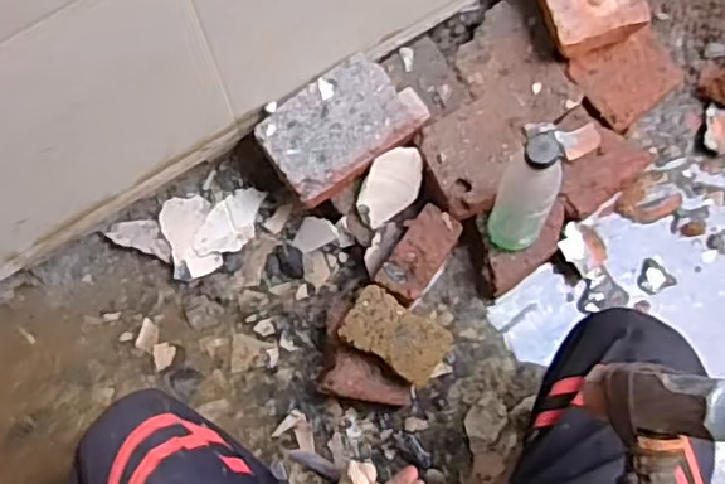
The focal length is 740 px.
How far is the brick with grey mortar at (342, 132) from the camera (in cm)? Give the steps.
Edges: (286, 183), (411, 88)
True size: about 17.8 cm
Size in pixels = sqrt((411 - 286)^2 + (183 - 88)^2) = 157 px
Distance from the camera = focal length * true size / size in pixels = 740 * 17.8 / 157 = 83.9 cm
